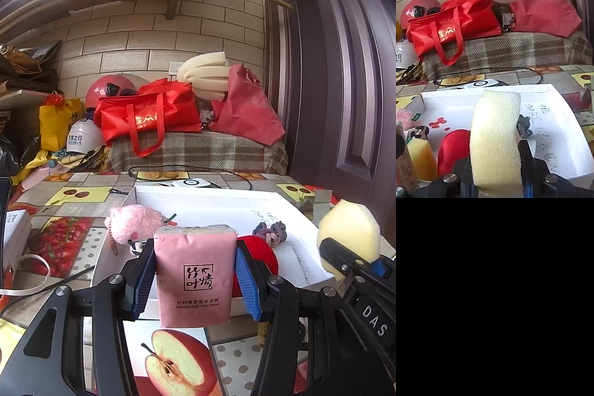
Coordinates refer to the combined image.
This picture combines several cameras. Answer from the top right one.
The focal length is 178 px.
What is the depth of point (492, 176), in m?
0.079
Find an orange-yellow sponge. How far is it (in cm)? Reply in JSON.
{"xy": [421, 158], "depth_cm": 17.1}
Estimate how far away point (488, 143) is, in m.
0.085
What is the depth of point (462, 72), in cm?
73.4
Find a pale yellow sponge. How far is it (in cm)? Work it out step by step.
Pixel: (496, 140)
Edge pixels: (469, 147), (518, 146)
Apparent size = √((518 − 469)² + (147 − 146)²) = 49 px
Real size ≈ 2.4 cm
Depth = focal length × real size / apparent size = 178 × 2.4 / 49 = 8.7 cm
